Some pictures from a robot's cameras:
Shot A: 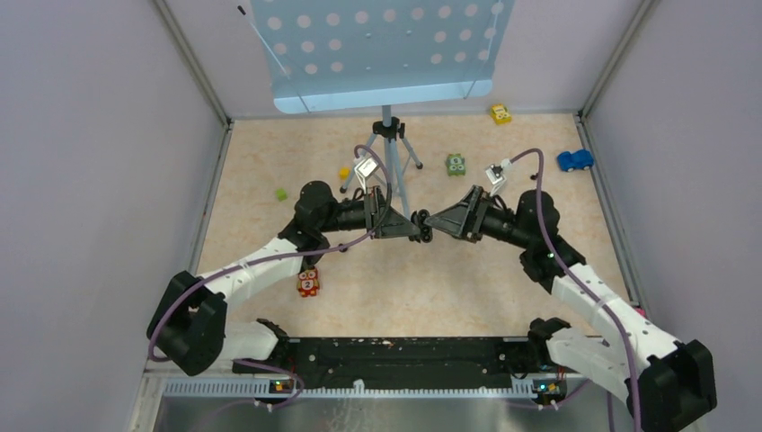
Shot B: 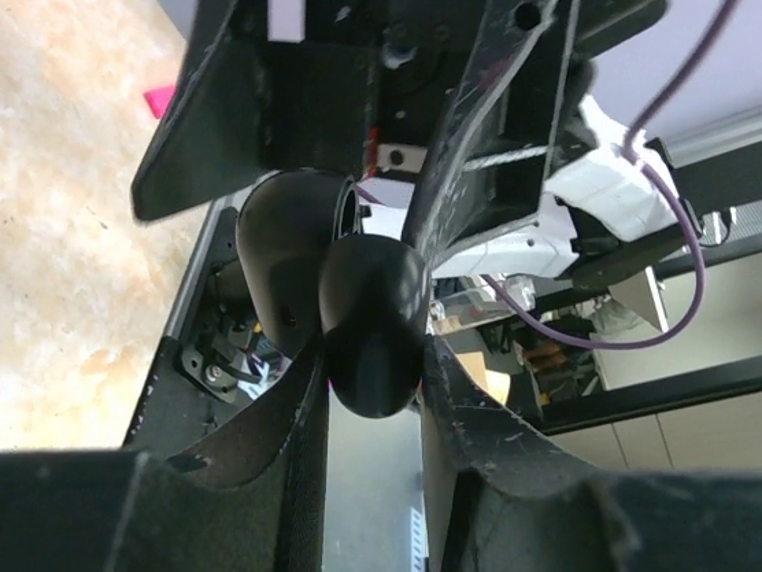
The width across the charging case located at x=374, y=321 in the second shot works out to 23 millimeters.
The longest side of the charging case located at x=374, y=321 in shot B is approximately 43 millimeters.
